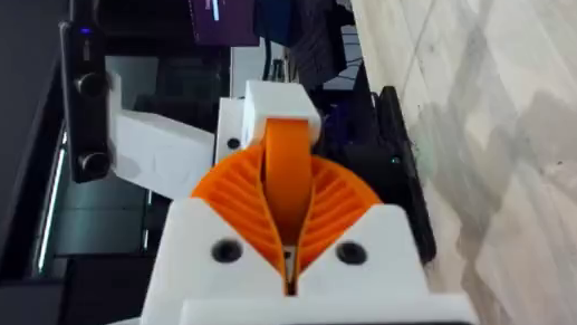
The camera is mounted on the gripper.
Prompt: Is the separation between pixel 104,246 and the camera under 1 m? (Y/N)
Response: N

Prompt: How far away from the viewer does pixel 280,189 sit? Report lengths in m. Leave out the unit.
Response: 0.14

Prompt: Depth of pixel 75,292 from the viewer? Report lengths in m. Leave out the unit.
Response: 2.07

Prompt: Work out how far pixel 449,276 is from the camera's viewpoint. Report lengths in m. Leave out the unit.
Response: 0.36

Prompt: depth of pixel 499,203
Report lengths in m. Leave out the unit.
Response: 0.29

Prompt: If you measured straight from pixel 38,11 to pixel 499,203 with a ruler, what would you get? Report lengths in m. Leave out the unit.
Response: 3.63

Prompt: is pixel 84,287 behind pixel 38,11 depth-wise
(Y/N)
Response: N

